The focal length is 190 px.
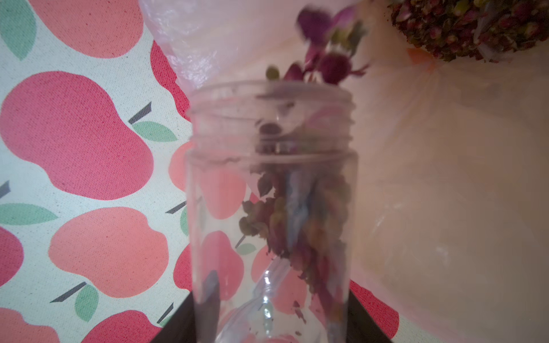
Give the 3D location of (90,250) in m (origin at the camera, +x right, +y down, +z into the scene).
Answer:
(-0.303, 0.129, 0.322)

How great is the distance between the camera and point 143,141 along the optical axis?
0.33 metres

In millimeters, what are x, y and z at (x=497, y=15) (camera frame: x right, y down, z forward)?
(198, -125, 168)

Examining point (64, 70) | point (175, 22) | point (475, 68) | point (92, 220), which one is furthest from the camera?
point (92, 220)

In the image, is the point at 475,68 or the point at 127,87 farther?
the point at 127,87

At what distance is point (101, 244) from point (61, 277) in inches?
2.63

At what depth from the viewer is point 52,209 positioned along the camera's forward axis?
287 mm

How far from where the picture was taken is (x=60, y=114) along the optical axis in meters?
0.27

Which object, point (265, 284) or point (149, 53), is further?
point (149, 53)

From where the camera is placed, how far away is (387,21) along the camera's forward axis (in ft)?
0.72

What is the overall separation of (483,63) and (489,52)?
1.5 cm

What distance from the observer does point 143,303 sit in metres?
0.39

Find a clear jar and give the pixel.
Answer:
(271, 193)

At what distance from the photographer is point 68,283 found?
1.033 ft

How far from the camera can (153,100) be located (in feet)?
1.06

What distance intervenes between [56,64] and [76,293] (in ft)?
1.11

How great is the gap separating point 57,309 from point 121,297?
0.08 m

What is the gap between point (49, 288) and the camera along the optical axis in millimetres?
304
